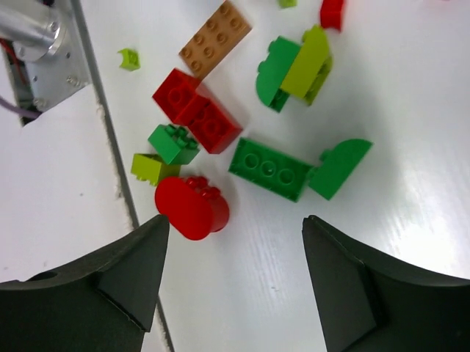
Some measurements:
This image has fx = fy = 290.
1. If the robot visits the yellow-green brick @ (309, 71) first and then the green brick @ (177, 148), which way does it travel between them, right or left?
Left.
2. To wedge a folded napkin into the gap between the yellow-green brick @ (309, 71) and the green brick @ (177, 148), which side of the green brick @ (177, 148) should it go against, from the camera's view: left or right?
Right.
